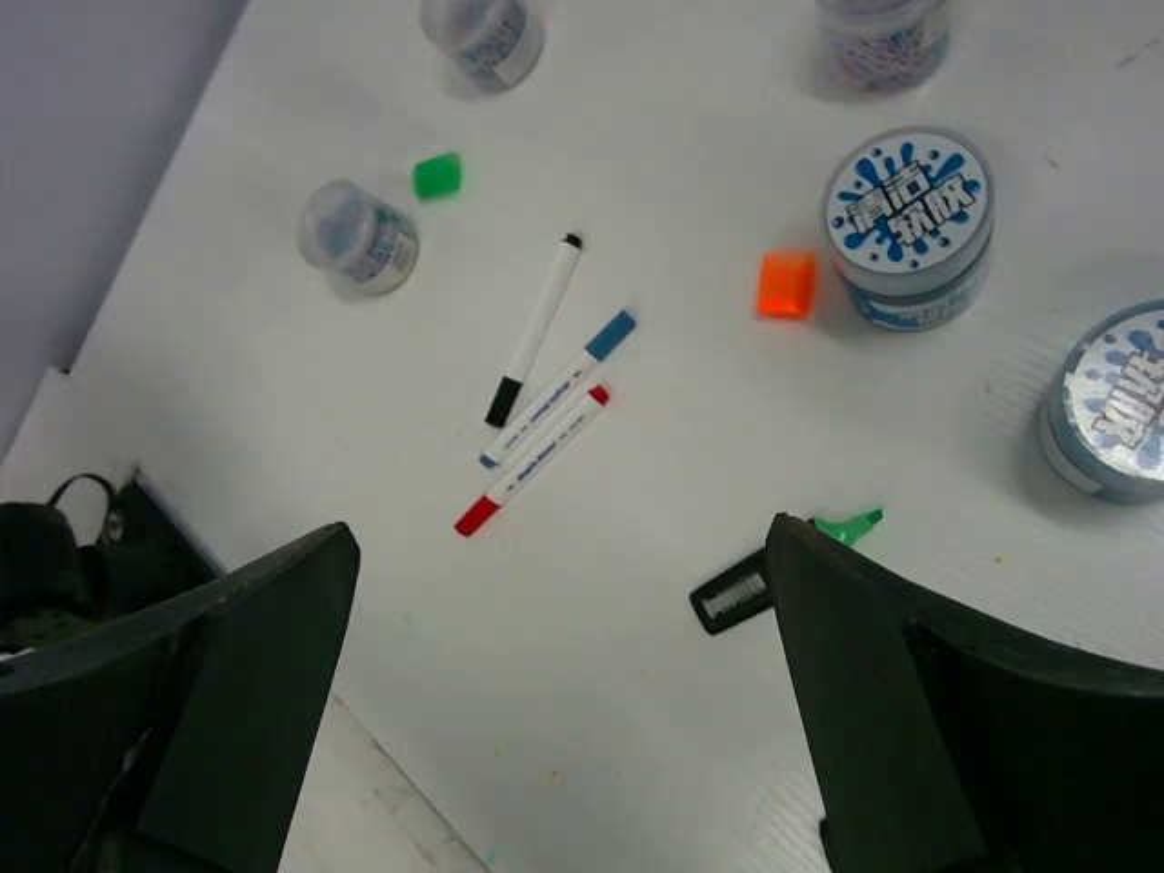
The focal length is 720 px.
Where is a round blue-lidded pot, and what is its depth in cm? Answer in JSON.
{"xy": [906, 213], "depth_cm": 27.7}
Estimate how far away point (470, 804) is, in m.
0.406
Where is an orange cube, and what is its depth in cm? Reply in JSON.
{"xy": [786, 295], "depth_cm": 35.6}
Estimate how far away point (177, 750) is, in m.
0.085
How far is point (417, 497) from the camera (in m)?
0.455
